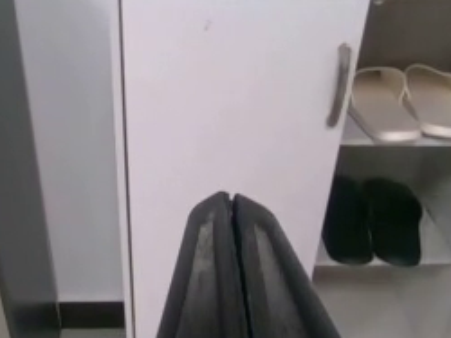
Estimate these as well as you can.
Input: How wide is the black slipper at [395, 206] from the gripper's point of view? Answer in a sentence.
Output: From the image, the width of the black slipper at [395, 206] is estimated at 7.4 centimetres.
Input: Depth estimate for the black slipper at [395, 206], please. Answer in a sentence.
Output: Measured from the camera, the black slipper at [395, 206] is 90.1 centimetres away.
